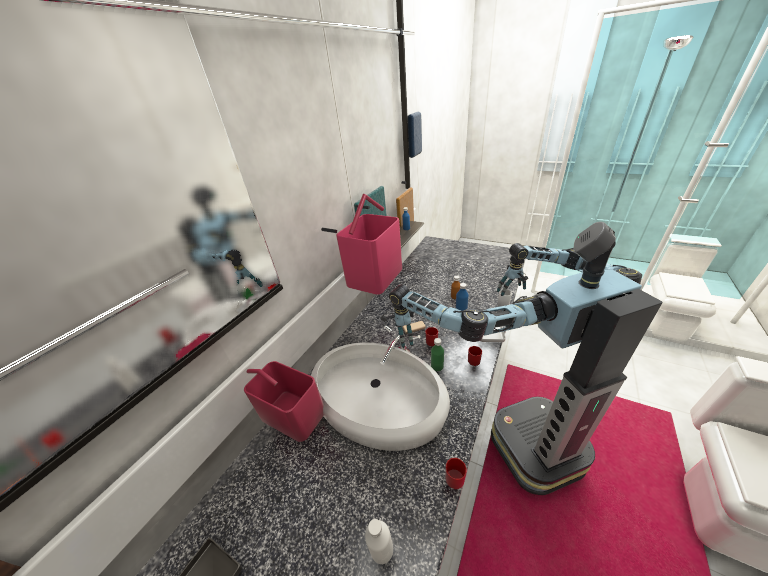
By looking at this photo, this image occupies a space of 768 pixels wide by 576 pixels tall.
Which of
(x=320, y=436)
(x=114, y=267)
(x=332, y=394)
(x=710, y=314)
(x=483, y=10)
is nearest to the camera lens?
(x=114, y=267)

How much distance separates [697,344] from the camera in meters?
2.35

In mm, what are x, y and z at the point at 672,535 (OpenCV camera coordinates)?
(1424, 1222, 1466)

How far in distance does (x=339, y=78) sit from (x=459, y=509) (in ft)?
7.67

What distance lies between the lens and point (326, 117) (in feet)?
4.62

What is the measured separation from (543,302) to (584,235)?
0.916 feet

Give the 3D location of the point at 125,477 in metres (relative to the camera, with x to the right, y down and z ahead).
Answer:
(-0.781, 0.573, 0.897)

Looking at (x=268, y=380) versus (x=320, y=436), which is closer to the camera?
(x=268, y=380)

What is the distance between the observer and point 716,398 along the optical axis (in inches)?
58.44

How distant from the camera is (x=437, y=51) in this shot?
2.33 meters

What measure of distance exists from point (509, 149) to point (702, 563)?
3.50m

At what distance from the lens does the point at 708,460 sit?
4.703ft

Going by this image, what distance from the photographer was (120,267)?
778 millimetres

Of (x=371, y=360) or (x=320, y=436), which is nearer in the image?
(x=320, y=436)

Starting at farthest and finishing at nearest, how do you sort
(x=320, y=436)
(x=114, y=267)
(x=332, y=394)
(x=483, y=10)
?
(x=483, y=10) > (x=332, y=394) > (x=320, y=436) > (x=114, y=267)

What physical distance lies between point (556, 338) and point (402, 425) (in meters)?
0.70

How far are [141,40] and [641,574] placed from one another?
269.4 centimetres

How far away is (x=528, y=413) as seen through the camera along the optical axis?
1.80 meters

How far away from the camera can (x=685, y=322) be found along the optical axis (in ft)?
7.53

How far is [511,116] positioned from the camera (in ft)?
10.53

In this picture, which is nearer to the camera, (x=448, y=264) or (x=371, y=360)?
(x=371, y=360)

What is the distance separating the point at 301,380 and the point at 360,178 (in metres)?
1.19

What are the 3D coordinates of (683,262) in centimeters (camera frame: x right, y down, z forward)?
(245.7, -20.9, 243.7)
